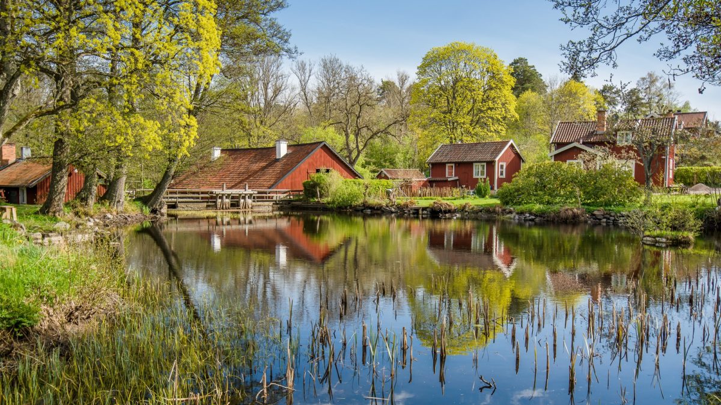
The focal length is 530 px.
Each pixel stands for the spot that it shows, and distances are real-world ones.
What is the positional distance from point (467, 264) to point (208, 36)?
10.9 m

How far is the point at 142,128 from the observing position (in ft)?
59.2

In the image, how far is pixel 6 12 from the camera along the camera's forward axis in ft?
39.1

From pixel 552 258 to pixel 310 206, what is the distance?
74.6ft

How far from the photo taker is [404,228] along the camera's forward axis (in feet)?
76.7

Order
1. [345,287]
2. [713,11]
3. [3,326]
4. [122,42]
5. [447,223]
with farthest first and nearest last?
[447,223] > [122,42] > [345,287] > [713,11] > [3,326]

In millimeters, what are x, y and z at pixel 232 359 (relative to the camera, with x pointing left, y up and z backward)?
(1575, -1921, -6496)

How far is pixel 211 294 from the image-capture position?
32.0 ft

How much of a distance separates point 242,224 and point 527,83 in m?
47.3

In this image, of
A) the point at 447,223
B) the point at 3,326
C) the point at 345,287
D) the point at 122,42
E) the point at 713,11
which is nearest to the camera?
the point at 3,326

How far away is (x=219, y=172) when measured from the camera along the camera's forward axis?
1679 inches

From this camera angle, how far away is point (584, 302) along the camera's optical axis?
9.62 m

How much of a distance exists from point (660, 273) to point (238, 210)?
26752 millimetres

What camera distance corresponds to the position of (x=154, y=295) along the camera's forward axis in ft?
29.9

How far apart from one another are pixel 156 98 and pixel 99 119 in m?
1.87

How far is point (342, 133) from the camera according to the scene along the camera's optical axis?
2156 inches

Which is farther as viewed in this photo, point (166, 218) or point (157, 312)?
point (166, 218)

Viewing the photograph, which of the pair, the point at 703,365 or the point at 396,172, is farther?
the point at 396,172

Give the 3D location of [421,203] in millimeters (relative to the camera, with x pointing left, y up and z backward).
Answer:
(-3832, -57, -33250)

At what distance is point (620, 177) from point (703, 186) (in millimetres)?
11416

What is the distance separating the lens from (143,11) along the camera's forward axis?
16.2 metres

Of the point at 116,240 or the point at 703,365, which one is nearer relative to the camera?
the point at 703,365

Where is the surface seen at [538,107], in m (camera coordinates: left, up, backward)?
(-18.77, 10.03, -55.75)
